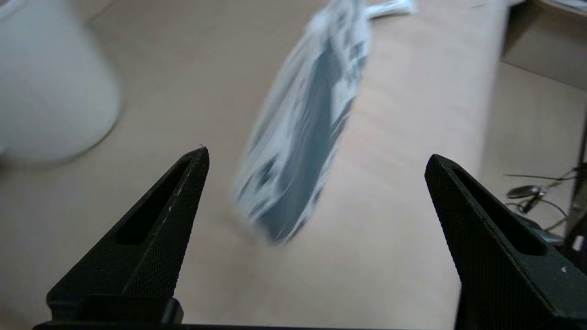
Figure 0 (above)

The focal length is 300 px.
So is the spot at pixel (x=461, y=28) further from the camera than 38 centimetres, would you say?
no
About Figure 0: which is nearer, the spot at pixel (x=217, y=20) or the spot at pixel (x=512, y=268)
spot at pixel (x=512, y=268)
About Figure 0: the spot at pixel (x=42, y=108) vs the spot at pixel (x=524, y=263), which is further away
spot at pixel (x=42, y=108)
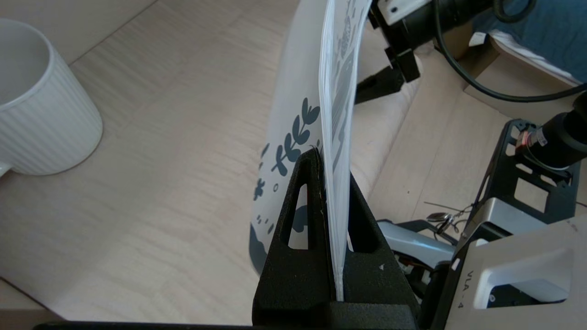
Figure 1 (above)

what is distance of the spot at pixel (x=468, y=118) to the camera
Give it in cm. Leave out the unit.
144.7
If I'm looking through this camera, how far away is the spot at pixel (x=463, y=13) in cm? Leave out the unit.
28.1
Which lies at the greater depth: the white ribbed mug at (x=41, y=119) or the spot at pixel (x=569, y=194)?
spot at pixel (x=569, y=194)
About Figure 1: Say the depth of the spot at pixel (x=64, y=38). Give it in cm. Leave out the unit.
31.0
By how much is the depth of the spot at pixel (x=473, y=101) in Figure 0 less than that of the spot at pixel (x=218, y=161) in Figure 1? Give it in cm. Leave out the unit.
6.2
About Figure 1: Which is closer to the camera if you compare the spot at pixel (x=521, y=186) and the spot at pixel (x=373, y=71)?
spot at pixel (x=373, y=71)
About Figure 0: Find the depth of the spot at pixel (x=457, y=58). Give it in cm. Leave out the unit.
26.1
